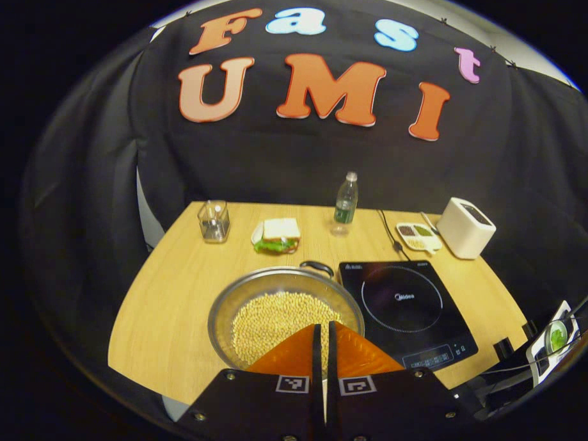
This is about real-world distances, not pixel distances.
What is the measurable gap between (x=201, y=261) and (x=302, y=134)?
57.7 cm

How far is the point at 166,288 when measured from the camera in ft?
1.286

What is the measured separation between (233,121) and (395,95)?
59.6 centimetres

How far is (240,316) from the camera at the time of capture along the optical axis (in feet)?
1.112

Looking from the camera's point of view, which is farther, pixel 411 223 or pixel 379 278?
pixel 411 223

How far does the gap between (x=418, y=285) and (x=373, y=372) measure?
0.386 m

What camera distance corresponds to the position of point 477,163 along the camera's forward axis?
22.46 inches

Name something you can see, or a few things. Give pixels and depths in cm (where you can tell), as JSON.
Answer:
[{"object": "water bottle", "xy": [346, 199]}, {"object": "black induction cooktop", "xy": [408, 310], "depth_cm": 31.2}, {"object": "dark loop handle", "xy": [317, 266]}, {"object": "wooden table", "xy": [168, 313], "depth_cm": 33.5}, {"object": "sandwich", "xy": [277, 235], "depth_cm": 54.2}, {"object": "white box-shaped appliance", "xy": [466, 227], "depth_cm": 45.2}]

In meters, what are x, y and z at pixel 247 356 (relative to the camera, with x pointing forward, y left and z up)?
(0.266, 0.088, -0.254)

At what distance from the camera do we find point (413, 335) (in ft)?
0.852

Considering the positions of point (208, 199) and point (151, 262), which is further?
point (208, 199)

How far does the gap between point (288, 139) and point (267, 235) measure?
0.416 meters

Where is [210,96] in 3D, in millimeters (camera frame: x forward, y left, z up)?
(588, 333, 520)

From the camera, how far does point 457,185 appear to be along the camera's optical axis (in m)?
0.701

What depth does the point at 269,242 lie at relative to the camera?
1.767 feet

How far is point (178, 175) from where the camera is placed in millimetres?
811

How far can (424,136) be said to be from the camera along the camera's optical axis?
0.609 meters
